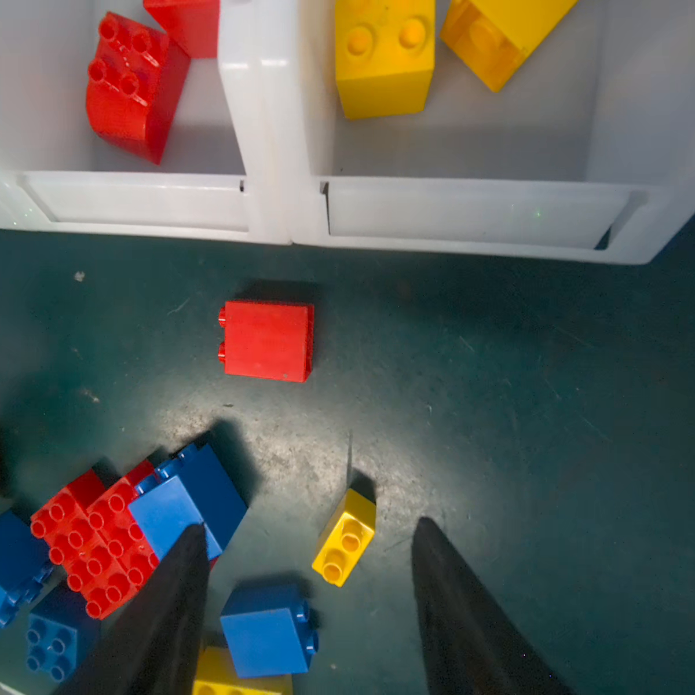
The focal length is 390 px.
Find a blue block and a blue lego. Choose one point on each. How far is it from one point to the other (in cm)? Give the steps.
Blue block: at (266, 616), depth ≈ 19.0 cm
Blue lego: at (189, 496), depth ≈ 17.2 cm
Difference in the image plane ≈ 7.0 cm
Depth difference = 19.0 - 17.2 = 1.8 cm
Straight-line distance = √(difference in the image plane² + depth difference²) = √(7.0² + 1.8²) = 7.2 cm
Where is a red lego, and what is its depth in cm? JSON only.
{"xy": [138, 66], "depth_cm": 16.5}
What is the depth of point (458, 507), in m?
0.18
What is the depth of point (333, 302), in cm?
18.1
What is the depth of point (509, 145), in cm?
15.7
